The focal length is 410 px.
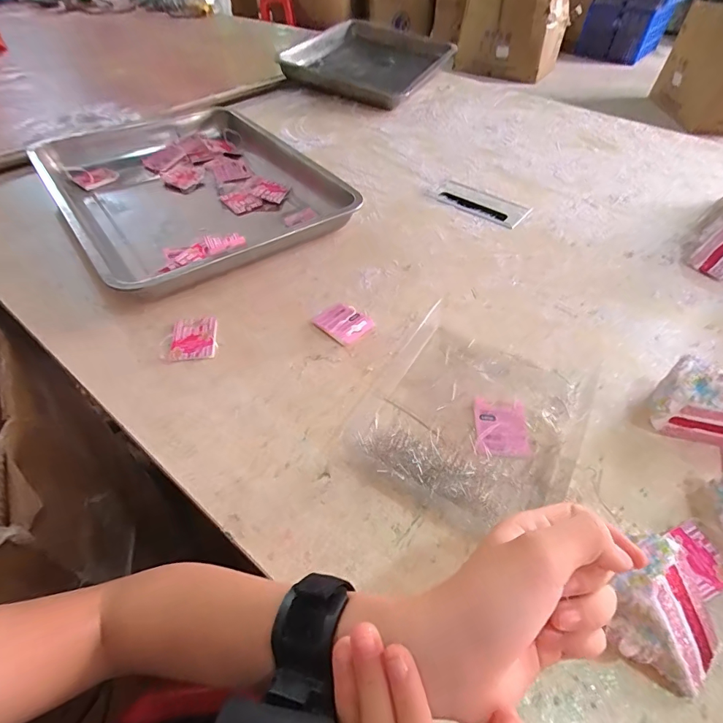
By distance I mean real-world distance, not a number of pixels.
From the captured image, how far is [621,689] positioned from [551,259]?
0.468 metres

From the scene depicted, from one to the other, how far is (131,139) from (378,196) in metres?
0.468

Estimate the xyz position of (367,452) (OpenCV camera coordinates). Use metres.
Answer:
(0.005, 0.079, 0.352)

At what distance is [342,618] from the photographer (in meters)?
0.205

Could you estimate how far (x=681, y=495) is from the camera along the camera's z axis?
342 mm

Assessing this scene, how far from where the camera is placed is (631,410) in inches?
15.54

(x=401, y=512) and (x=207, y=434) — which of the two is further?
(x=207, y=434)

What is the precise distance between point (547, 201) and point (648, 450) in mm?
456

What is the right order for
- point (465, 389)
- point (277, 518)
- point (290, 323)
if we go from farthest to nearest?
1. point (290, 323)
2. point (465, 389)
3. point (277, 518)

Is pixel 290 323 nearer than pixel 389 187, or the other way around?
pixel 290 323

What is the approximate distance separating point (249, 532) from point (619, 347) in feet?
1.393

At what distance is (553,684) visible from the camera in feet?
0.836

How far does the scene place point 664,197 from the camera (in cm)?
68.4

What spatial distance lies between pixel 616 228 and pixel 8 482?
2.710 ft

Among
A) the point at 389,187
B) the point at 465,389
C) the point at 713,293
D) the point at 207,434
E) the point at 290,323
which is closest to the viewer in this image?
the point at 207,434

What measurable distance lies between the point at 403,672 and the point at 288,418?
23.6 cm

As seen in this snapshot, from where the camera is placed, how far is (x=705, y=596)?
288 mm

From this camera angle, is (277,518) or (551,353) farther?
(551,353)

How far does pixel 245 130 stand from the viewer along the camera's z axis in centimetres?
78.2

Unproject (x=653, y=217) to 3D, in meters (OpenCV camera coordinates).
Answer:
(0.462, -0.228, 0.643)

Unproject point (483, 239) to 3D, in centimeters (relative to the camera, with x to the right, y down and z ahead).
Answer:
(17.8, -17.8, 59.3)

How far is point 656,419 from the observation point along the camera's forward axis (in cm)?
37.4

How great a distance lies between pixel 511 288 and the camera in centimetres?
51.0
